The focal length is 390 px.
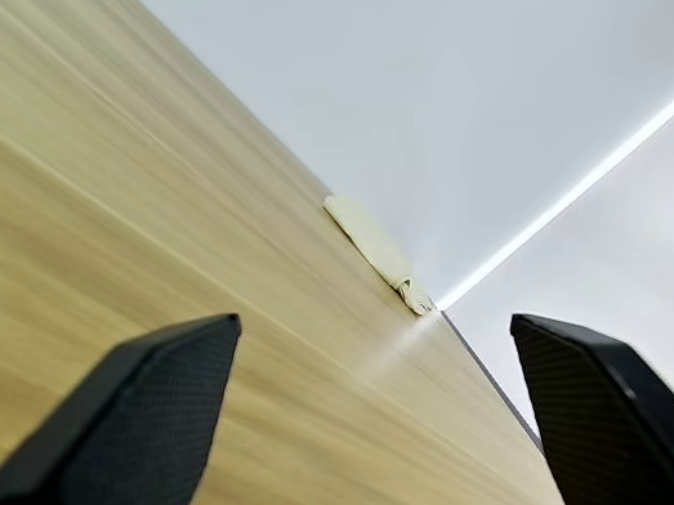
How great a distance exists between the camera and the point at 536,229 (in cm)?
91.7

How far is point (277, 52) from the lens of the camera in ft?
2.02

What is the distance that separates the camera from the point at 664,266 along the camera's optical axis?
0.78 m

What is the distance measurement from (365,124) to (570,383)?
677mm

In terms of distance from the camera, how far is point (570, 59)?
0.76 metres

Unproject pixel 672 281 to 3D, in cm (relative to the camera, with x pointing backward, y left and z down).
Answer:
(-76.2, -65.5, 5.7)

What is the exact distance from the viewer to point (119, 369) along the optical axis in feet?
0.20

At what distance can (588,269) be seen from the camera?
839 mm

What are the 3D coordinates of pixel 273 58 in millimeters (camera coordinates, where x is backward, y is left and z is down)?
(-617, 94, -286)

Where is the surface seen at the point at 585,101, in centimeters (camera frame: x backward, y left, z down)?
(-80.8, -49.0, -29.6)

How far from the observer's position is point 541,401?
8.2 cm

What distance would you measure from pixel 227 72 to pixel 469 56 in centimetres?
40.1

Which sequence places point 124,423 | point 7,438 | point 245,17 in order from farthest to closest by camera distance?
1. point 245,17
2. point 7,438
3. point 124,423

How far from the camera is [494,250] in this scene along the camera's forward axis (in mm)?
909

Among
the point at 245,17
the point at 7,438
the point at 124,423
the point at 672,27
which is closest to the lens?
the point at 124,423

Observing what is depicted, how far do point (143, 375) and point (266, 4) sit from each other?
25.14 inches

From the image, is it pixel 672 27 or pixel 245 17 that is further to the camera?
pixel 672 27

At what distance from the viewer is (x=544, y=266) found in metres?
0.88

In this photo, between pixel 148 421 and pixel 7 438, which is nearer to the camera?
pixel 148 421

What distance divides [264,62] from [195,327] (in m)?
0.62

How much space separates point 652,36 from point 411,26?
1.664ft

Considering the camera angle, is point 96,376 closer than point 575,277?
Yes

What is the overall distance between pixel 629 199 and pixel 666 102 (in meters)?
0.21
